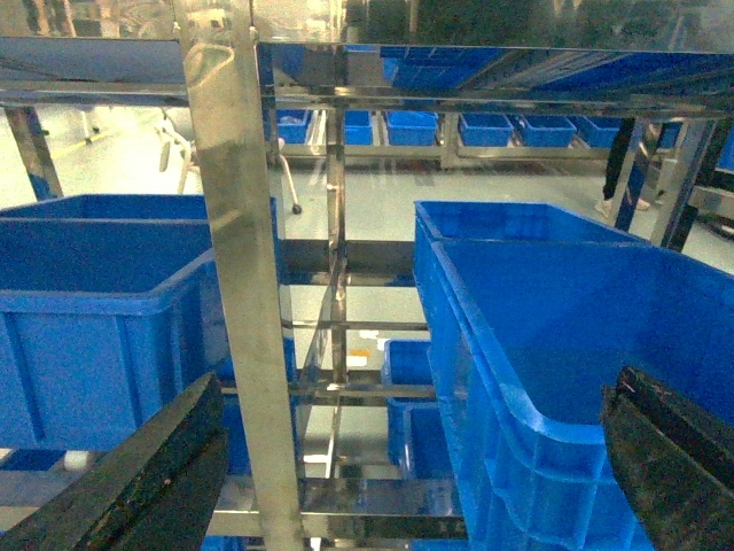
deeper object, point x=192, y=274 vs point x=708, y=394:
point x=708, y=394
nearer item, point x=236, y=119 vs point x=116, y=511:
point x=116, y=511
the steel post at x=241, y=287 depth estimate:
29.6 centimeters
